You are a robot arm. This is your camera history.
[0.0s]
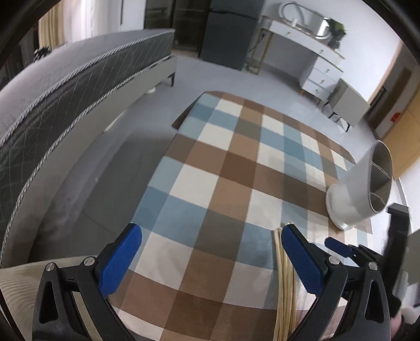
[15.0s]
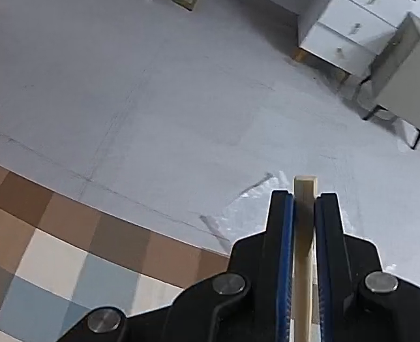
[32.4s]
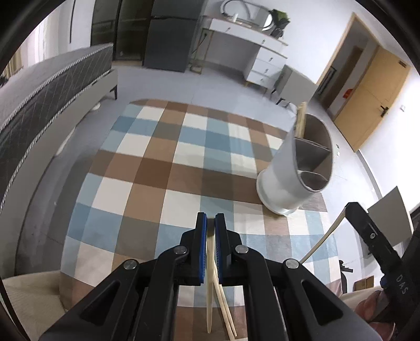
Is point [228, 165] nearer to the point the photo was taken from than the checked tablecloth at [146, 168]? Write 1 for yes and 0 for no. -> 0
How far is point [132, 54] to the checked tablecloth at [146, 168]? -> 190.0 cm.
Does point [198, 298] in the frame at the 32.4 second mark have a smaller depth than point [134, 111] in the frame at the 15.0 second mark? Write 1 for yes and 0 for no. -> 1
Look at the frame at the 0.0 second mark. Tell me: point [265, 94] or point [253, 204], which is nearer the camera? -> Point [253, 204].
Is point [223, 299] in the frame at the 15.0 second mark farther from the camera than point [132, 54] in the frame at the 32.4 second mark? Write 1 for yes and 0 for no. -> 0
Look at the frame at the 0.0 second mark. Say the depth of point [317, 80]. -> 131.1 cm.
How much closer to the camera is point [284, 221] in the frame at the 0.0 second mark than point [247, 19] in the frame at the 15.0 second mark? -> 164.9 cm.
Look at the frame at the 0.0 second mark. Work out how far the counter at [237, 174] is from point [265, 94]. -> 132.5 cm.
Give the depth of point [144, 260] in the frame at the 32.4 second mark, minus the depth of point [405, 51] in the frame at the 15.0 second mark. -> -129.0 cm.
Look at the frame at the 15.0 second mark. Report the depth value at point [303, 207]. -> 11.9 cm.
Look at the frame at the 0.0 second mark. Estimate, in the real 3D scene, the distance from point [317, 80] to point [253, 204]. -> 184.1 cm.
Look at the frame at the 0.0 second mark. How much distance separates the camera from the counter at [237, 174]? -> 29.1 cm.
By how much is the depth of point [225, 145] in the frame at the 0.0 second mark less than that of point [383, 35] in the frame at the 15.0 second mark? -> 128.4 cm.
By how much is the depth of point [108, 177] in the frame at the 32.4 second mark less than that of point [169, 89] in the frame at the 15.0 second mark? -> 103.1 cm.
